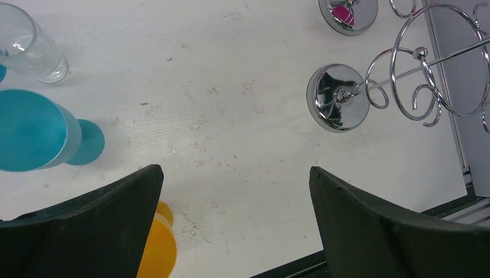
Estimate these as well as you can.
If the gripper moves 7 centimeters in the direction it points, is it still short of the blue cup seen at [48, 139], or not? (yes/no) Yes.
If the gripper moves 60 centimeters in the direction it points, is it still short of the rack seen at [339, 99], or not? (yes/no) No.
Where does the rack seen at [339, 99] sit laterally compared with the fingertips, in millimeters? Roughly 199 millimeters right.
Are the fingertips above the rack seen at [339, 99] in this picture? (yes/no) No.
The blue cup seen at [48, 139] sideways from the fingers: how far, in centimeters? 24.5 centimeters left or so.
